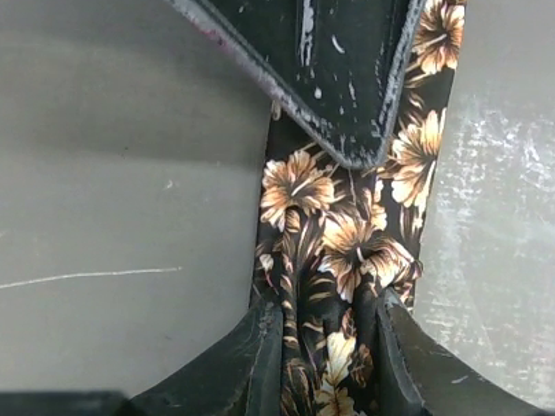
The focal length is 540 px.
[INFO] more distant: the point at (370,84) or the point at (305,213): point at (305,213)
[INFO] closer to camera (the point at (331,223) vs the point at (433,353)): point at (433,353)
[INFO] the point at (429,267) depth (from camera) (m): 0.154
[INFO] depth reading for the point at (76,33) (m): 0.174
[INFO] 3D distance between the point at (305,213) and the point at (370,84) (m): 0.043
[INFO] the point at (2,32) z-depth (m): 0.175
